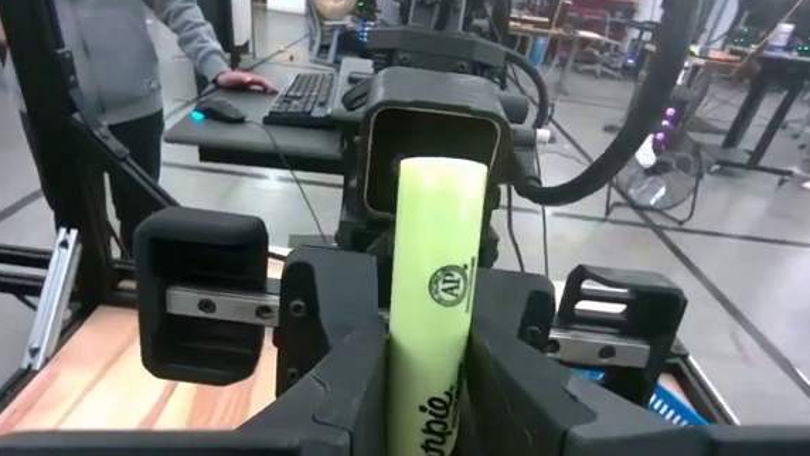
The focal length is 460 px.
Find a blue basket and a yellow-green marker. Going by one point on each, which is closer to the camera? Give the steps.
Blue basket: pixel (671, 405), depth ~ 46.4 cm
Yellow-green marker: pixel (442, 183), depth ~ 8.7 cm
Comparison: 8.7 < 46.4
Closer: yellow-green marker
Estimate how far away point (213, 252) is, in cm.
16.3
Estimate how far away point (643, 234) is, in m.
2.92
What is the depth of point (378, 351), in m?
0.09
